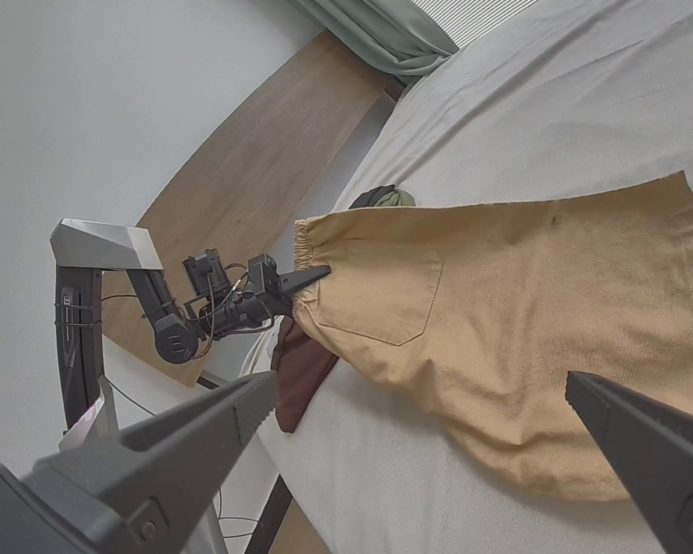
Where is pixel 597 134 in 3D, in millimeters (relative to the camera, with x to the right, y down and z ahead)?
(296, -164, 266)

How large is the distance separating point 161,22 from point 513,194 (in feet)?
4.533

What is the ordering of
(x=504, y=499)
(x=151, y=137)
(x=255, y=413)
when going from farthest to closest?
(x=151, y=137)
(x=504, y=499)
(x=255, y=413)

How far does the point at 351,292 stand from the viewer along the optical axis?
0.375m

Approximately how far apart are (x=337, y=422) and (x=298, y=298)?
0.625ft

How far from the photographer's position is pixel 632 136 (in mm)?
220

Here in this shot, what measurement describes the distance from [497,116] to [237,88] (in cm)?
97.2

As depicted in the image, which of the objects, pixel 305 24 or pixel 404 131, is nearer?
pixel 404 131

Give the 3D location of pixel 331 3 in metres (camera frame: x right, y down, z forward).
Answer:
(-0.126, -1.115, 1.005)

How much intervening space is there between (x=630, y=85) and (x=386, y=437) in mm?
538

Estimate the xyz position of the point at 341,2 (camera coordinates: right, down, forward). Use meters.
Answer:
(-0.079, -1.104, 0.984)

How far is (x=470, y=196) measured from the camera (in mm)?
441

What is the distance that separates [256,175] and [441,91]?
68.3 centimetres

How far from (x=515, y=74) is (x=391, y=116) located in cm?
75.4

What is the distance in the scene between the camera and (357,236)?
1.267 feet

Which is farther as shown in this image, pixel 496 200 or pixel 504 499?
pixel 496 200

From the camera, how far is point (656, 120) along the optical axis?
0.641ft

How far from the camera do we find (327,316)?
0.372 metres

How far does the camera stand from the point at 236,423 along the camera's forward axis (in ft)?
0.272

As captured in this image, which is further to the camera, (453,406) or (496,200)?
(496,200)

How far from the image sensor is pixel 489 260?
30.4 centimetres

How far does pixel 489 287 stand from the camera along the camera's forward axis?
293 millimetres

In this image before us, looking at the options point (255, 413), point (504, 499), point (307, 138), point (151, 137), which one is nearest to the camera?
point (255, 413)
